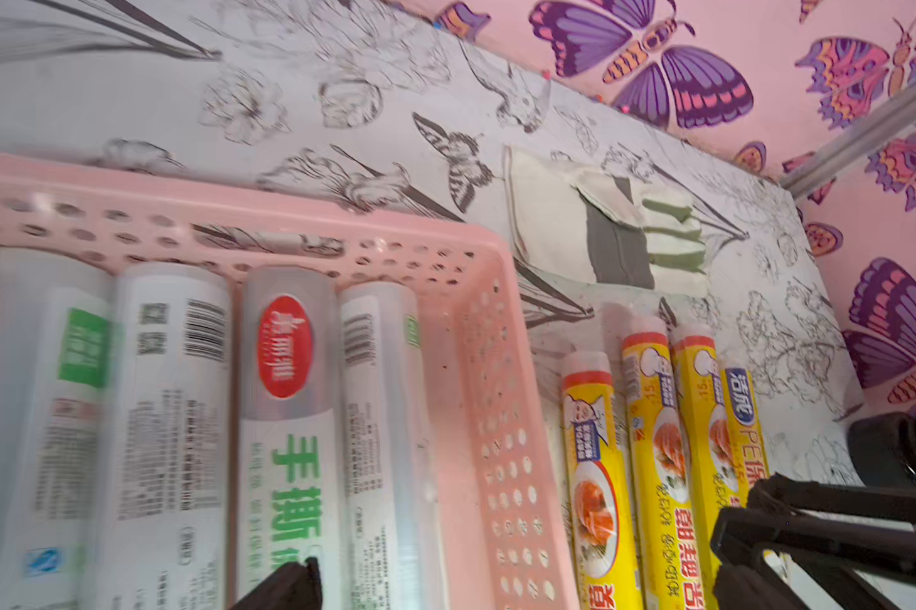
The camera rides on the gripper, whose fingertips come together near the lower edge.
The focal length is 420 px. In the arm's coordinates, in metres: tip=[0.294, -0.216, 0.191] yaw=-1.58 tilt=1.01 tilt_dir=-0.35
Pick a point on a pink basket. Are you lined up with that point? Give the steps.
Pink basket: at (109, 217)
Spot straight below the gripper: (387, 580)
Error right in the picture ≈ -0.139 m
Error up in the picture ≈ 0.130 m
Picture right, in the arm's axes = (cos(yaw), sin(yaw)) = (cos(-1.58), sin(-1.58)) = (-0.009, -1.000)
Picture up, in the arm's axes = (-sin(yaw), cos(yaw)) = (1.000, -0.009)
Move = error right × picture right + error up × picture up = -0.139 × (-0.009, -1.000) + 0.130 × (1.000, -0.009) = (0.131, 0.138) m
New position = tip + move = (0.294, -0.216) + (0.131, 0.138) = (0.425, -0.078) m
Length of the move = √(0.131² + 0.138²) = 0.190 m
Lined up (within 0.02 m)? 0.190 ≥ 0.02, so no
